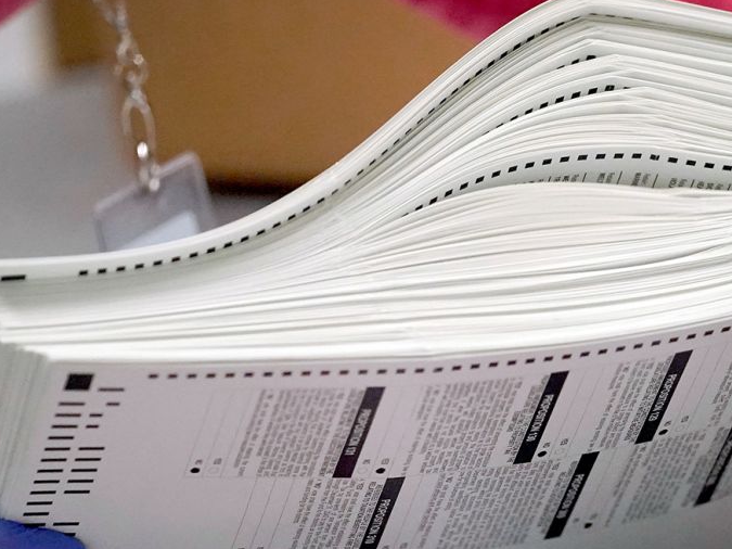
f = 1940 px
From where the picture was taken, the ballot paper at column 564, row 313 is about 657 mm away.
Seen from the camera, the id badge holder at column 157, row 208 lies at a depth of 853 mm.
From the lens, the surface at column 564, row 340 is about 648 mm away.
